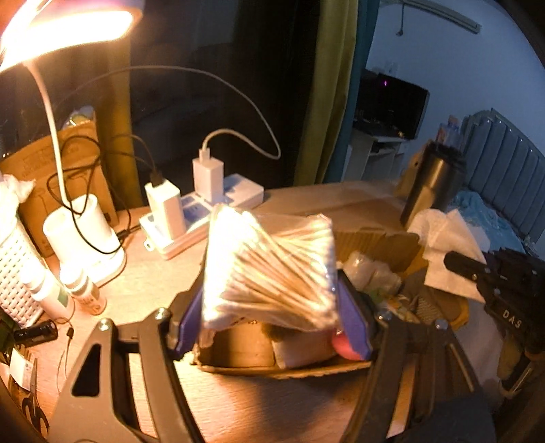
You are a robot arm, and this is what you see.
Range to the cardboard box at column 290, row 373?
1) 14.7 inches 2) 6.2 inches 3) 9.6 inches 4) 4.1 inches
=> 4)
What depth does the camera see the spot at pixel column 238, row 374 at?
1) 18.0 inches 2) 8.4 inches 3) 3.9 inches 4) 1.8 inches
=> 3)
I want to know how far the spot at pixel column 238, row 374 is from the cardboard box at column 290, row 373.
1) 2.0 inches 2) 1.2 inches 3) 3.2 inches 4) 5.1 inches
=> 2)
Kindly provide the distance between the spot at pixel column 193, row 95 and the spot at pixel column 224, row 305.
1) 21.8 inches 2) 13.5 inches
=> 1)
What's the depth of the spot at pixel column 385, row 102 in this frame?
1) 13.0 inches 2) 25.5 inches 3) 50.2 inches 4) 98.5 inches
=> 3)
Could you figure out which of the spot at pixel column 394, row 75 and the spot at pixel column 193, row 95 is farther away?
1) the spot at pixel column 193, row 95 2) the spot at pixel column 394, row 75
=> 2)
